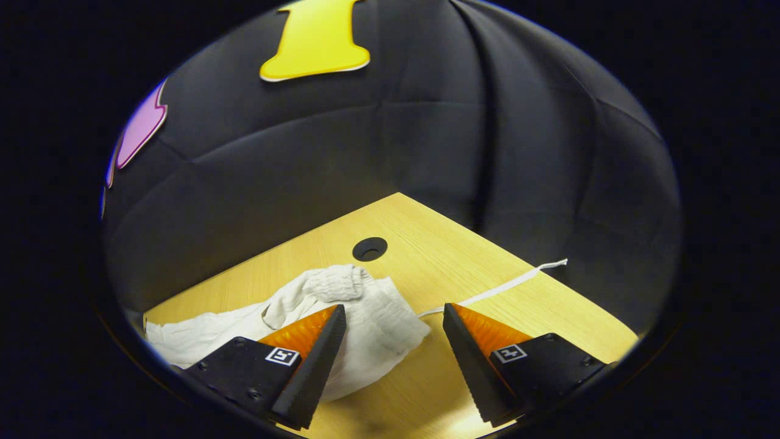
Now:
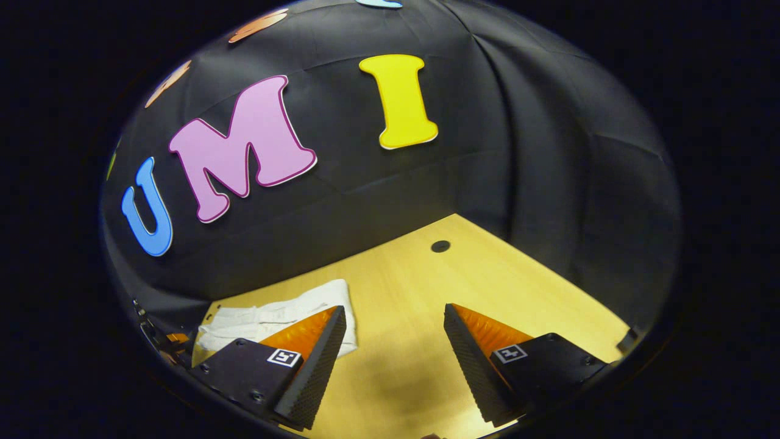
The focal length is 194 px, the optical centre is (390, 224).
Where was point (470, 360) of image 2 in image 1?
on the gripper
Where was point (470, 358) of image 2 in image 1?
on the gripper
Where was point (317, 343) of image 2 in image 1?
on the gripper
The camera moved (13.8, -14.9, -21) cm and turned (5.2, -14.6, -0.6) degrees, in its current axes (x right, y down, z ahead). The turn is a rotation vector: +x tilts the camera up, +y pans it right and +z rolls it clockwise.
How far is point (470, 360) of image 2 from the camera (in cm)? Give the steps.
Match in image 1: it moves with the camera, so can't triangulate
Depth by eye ≈ 7.2 cm
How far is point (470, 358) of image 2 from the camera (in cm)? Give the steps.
Match in image 1: it moves with the camera, so can't triangulate
Depth by eye ≈ 7.3 cm
